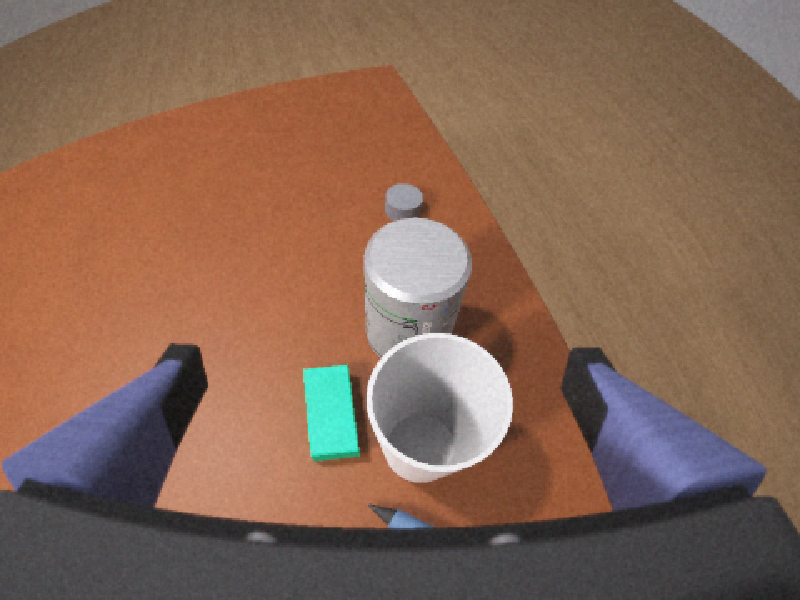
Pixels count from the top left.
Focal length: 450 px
Prompt: how far do I still have to push forward to be even with the can at pixel x=414, y=280
In m, please. No need to be exact.
Response: 0.17 metres

Prompt: vertical offset, wrist-cam image, gripper line to the cup
In m, please. No need to be exact.
Response: 0.16 metres down

Prompt: How much farther forward along the gripper's pointing direction is the block than the fingertips in m? No need to be exact.
Response: 0.17 metres

Prompt: Please give the three-axis offset from the jaws to the point at x=180, y=467. In m, please. No need to be exact.
Response: 0.17 metres left; 0.20 metres down; 0.13 metres forward

Prompt: Need the left-right offset of the block wrt the fingertips. In m, please. No need to be exact.
Response: 0.04 metres left

